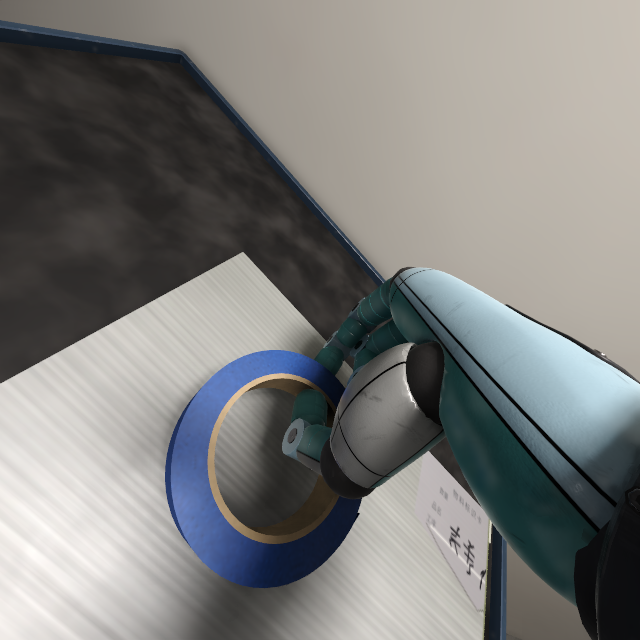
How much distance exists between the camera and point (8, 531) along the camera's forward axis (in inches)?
4.85

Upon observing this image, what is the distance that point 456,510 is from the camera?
0.283 m

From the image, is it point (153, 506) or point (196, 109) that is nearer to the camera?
point (153, 506)

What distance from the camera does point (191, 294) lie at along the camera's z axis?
219 mm

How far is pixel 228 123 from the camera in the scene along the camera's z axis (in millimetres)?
348

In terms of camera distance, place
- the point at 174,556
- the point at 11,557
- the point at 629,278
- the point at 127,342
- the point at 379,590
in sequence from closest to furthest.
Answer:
the point at 11,557
the point at 174,556
the point at 127,342
the point at 379,590
the point at 629,278

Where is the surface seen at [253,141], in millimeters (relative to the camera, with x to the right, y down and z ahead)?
(-88, -235, 356)

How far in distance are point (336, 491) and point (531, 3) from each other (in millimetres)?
349

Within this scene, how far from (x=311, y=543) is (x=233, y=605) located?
0.239ft

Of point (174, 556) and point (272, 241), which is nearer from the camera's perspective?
point (174, 556)

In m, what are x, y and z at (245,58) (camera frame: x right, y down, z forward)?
(-0.086, -0.303, 0.313)

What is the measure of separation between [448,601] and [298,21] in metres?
0.559

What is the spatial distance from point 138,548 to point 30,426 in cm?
8.5

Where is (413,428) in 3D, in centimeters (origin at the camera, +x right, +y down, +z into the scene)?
(2.9, 3.4, 8.4)

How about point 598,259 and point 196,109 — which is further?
point 196,109

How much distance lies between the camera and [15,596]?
117 millimetres

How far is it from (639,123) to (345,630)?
0.423 m

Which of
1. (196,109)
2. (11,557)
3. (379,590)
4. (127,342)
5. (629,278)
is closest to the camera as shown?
(11,557)

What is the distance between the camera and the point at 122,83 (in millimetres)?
277

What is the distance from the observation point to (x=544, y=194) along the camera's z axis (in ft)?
0.831

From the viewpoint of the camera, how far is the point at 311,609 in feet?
0.576

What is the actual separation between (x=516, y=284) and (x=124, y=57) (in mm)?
500

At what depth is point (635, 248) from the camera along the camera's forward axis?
0.244 meters
